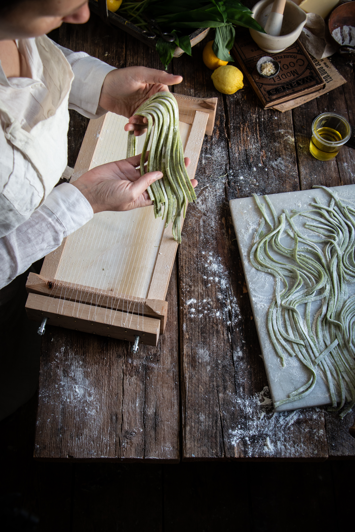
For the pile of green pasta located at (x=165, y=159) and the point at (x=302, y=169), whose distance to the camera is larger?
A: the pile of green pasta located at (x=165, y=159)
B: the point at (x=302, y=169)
B
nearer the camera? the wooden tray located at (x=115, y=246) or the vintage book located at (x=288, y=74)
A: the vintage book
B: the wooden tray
B
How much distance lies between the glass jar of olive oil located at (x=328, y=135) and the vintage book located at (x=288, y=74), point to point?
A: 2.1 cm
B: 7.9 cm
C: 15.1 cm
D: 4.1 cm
C
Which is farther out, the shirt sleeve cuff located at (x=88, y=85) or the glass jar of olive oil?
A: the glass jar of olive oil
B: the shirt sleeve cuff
A
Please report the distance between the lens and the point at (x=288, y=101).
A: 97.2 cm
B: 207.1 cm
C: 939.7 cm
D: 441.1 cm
A
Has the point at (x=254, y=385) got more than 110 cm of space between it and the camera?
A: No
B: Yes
A
